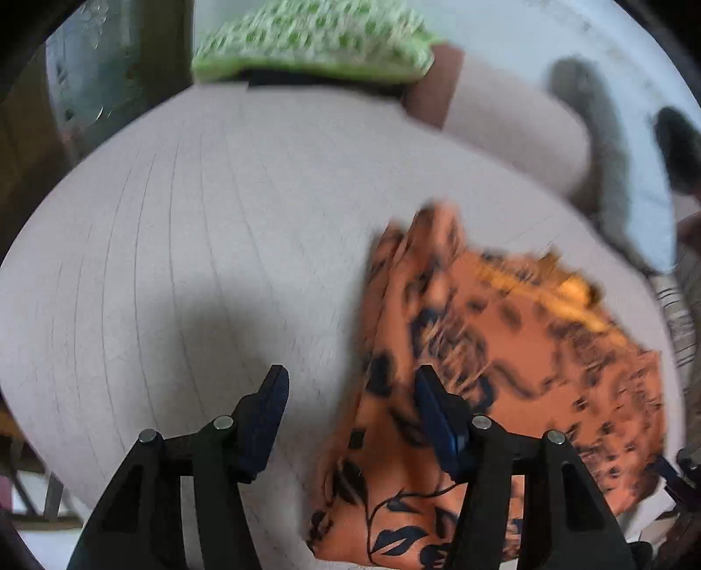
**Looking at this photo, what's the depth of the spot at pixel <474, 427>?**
around 7.1 centimetres

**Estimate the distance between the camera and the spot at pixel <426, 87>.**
around 38.8 centimetres

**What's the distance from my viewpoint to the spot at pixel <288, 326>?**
around 17.7 centimetres

